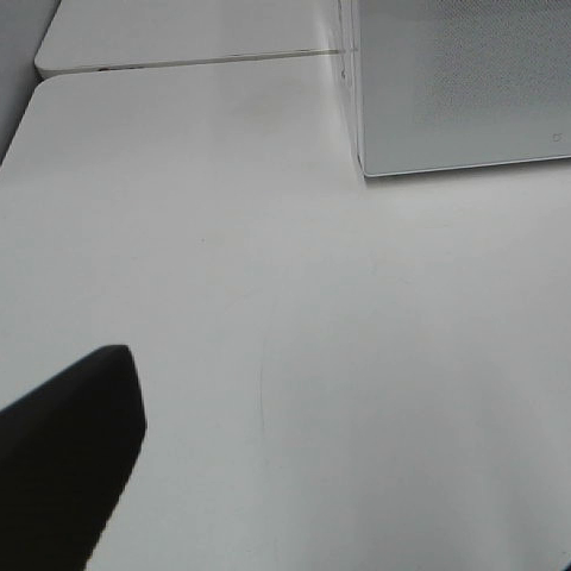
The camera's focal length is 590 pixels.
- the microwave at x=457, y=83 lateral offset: right: 7 cm
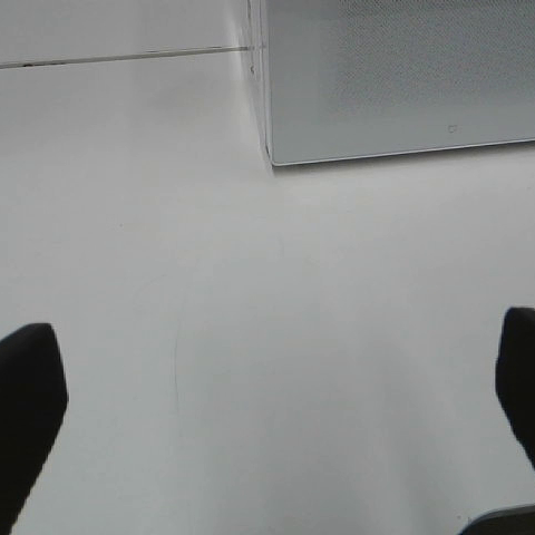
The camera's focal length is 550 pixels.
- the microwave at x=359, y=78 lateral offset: right: 7 cm
